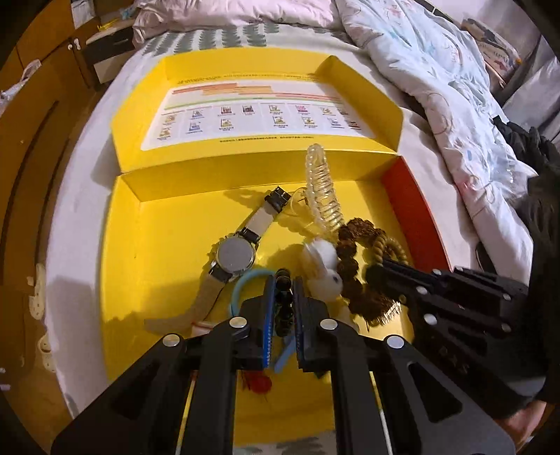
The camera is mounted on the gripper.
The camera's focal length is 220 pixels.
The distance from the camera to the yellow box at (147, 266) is 191 mm.
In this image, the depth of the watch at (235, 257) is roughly 195 mm.
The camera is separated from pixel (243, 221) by 225 mm.
